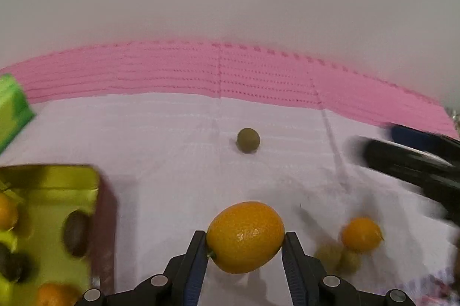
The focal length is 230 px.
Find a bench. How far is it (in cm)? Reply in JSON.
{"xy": [169, 157], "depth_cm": 22.5}
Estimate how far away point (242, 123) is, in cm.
26.5
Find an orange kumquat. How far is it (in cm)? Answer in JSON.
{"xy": [245, 237], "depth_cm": 10.3}
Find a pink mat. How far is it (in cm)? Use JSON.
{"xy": [206, 71], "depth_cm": 30.2}
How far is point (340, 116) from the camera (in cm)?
31.1
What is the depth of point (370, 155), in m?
0.120
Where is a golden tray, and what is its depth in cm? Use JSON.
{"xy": [91, 183], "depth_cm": 17.4}
